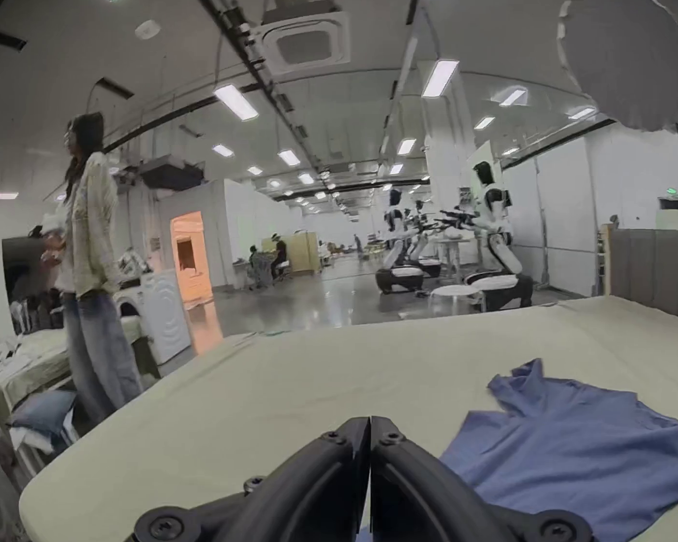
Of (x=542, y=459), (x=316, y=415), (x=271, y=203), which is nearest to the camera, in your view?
(x=542, y=459)

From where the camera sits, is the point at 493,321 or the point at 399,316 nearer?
the point at 493,321

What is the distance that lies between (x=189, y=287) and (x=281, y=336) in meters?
7.327

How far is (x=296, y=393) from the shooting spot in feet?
2.086

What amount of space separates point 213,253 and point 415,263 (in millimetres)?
5406

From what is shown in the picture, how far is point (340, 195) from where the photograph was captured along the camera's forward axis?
28.187ft

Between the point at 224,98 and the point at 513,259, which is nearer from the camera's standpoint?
the point at 513,259

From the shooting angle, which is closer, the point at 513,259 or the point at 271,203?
the point at 513,259

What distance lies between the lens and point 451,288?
1.778m

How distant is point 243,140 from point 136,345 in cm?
850.9

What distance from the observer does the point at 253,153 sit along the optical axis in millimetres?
8460

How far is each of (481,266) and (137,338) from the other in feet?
18.330

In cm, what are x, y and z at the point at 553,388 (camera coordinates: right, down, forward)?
(45.0, 24.0, 42.1)

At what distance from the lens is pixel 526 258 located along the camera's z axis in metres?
3.508

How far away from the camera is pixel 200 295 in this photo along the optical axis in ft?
23.873

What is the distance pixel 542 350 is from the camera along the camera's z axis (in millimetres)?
618

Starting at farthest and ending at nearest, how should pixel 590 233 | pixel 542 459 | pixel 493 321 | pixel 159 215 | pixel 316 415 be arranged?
pixel 159 215 → pixel 590 233 → pixel 493 321 → pixel 316 415 → pixel 542 459

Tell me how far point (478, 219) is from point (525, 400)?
7.507ft

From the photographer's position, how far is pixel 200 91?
4.909 m

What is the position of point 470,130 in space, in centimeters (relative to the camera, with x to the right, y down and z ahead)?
(306.5, -349.8, 563.7)

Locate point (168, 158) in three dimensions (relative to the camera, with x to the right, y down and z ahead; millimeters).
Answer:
(-4036, -2712, 5433)

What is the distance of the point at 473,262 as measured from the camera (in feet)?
17.849

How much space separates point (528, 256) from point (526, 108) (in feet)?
21.609
